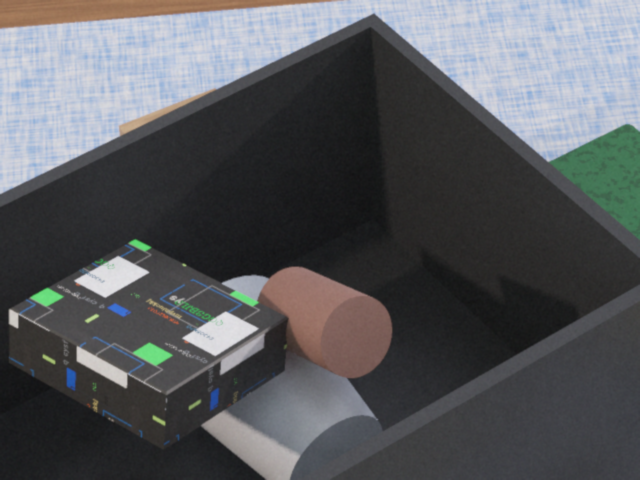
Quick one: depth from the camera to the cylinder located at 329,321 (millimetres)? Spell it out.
Nine hundred twenty-eight millimetres
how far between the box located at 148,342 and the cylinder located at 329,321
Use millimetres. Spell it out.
Seventy millimetres
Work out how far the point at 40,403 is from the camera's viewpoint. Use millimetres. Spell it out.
One thousand forty-four millimetres
